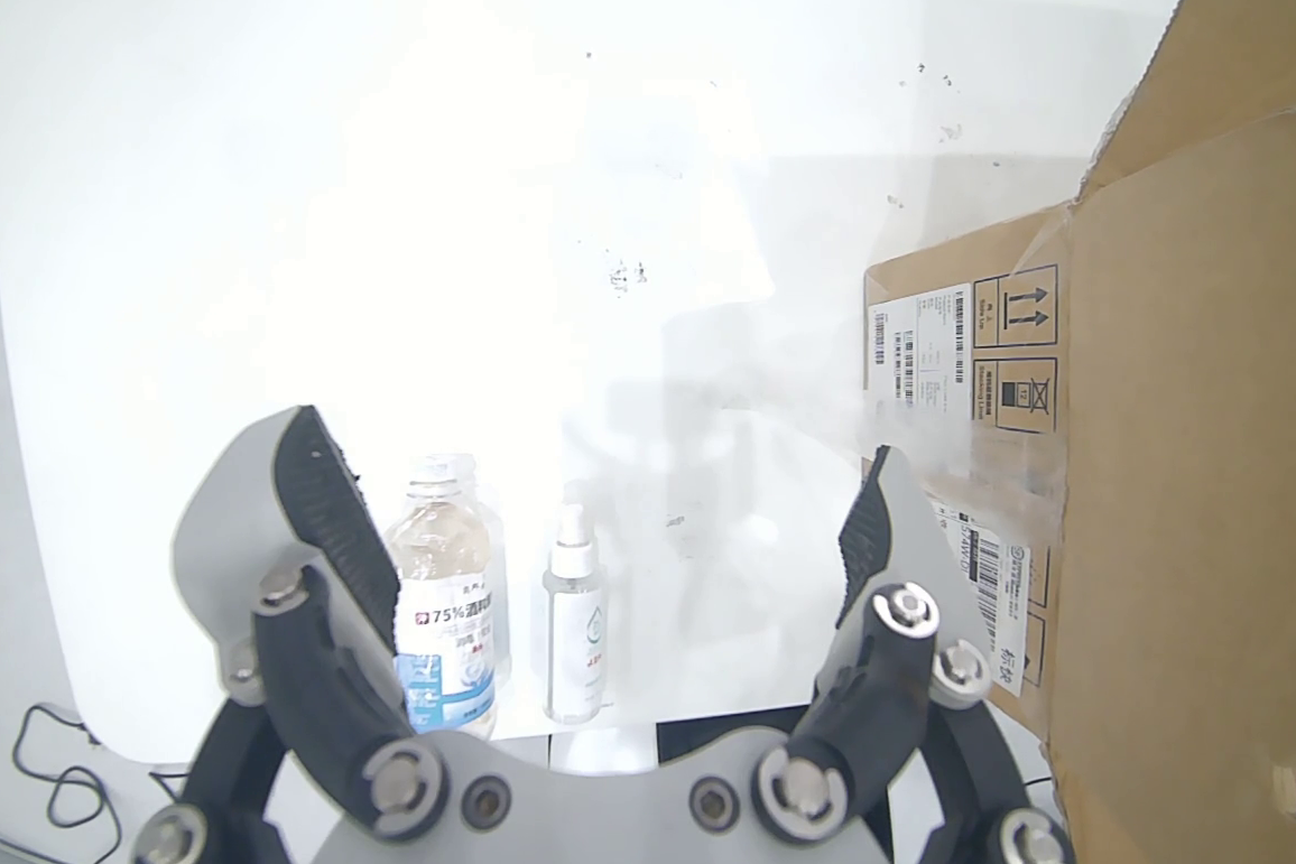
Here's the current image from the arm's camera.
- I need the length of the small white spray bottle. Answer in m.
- 0.140 metres
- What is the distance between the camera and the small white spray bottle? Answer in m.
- 0.336 metres
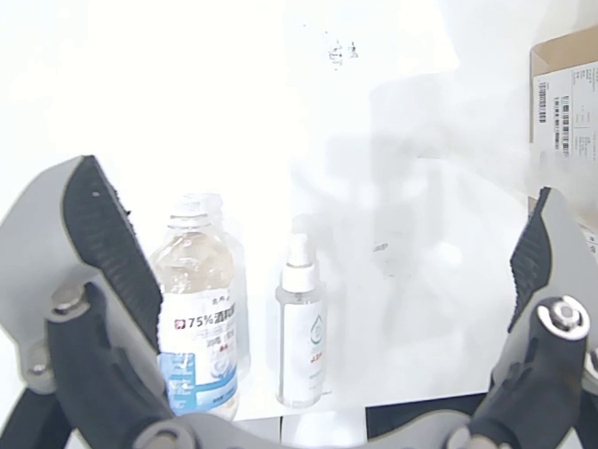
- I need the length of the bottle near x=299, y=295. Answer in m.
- 0.140 metres
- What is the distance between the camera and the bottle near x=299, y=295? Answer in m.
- 0.335 metres
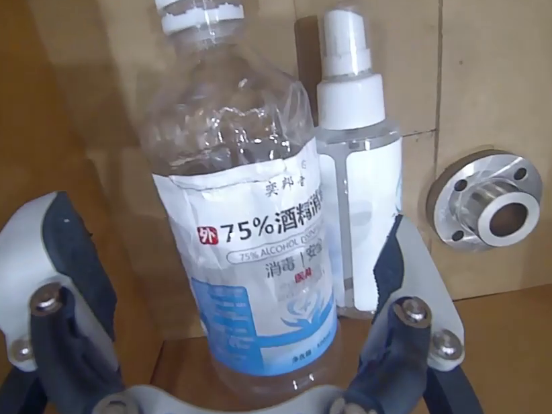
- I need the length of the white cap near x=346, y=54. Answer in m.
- 0.026 metres
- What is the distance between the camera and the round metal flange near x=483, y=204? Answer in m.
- 0.147 metres
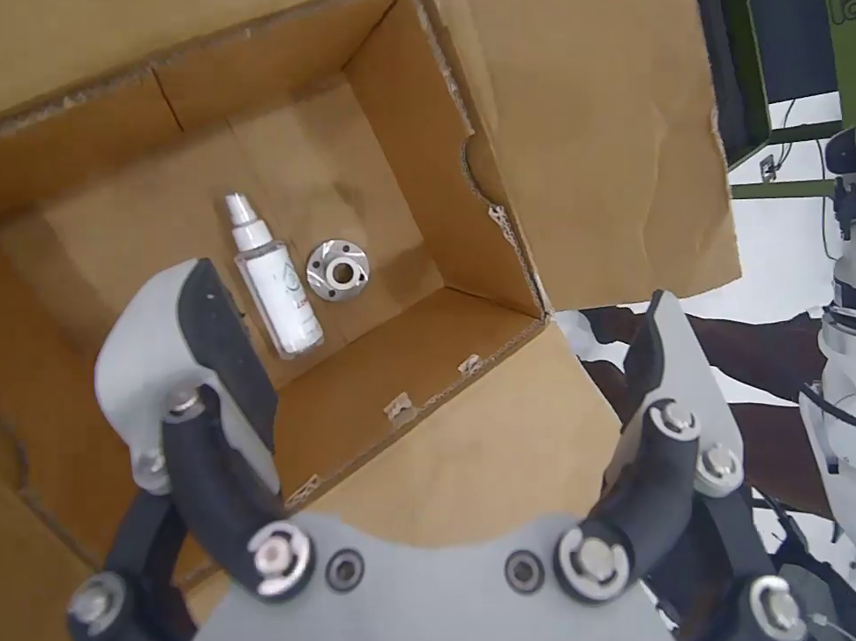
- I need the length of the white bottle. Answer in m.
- 0.121 metres
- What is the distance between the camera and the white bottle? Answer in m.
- 0.289 metres
